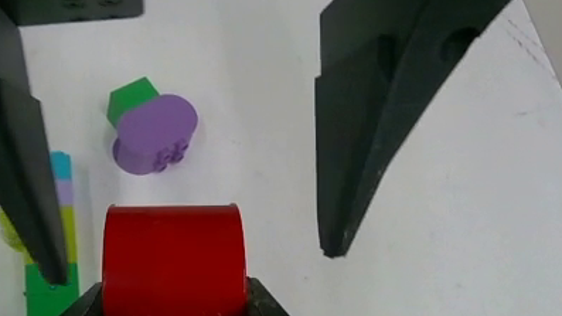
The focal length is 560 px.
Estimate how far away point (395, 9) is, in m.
0.12
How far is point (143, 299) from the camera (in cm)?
12.6
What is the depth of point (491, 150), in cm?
51.3
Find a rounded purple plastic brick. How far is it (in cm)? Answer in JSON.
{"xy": [157, 129], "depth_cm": 39.7}
